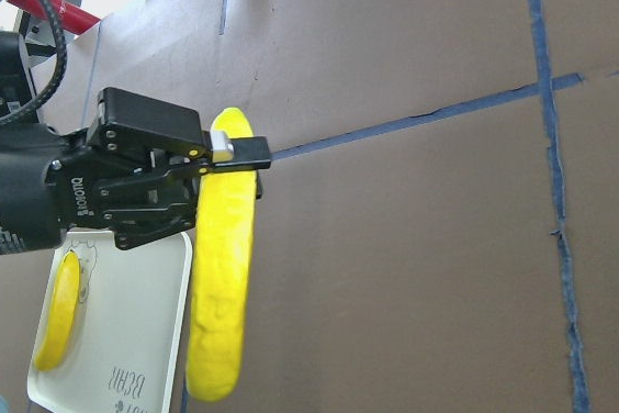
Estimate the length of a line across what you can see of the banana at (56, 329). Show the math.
Physical size ≈ 17.6 cm
Endpoints: (46, 370), (75, 254)
Apparent size = √((75 − 46)² + (370 − 254)²) = 120 px
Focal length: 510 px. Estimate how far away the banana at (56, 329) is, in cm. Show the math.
Distance from the camera = focal length × physical size / apparent size = 510 × 17.6 / 120 = 74.8 cm
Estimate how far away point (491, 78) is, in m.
0.41
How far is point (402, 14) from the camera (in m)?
0.50
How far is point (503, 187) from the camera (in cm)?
38.4
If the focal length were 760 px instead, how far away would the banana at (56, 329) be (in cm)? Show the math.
Distance from the camera = focal length × physical size / apparent size = 760 × 17.6 / 120 = 111.5 cm
